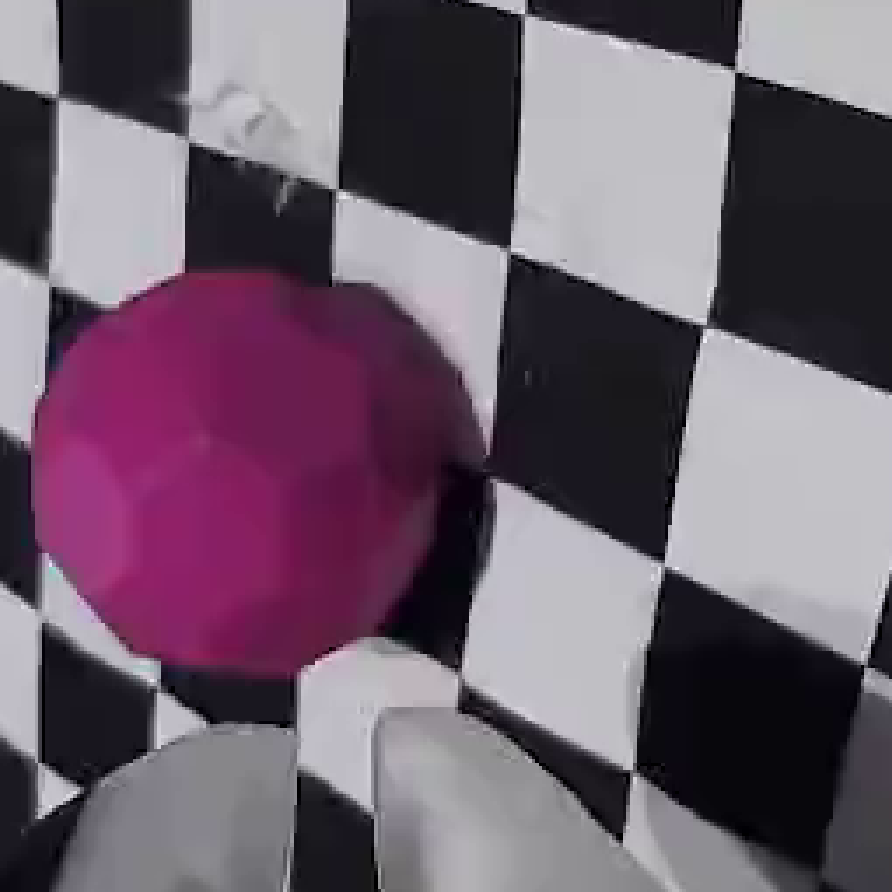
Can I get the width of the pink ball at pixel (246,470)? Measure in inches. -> Close to 1.5 in.
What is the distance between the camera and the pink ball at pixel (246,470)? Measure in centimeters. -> The depth is 14.5 cm.
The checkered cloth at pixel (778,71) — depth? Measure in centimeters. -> The checkered cloth at pixel (778,71) sits about 13.1 cm away.
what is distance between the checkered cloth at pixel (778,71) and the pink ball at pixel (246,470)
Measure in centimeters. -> Estimated: 5.0 cm.
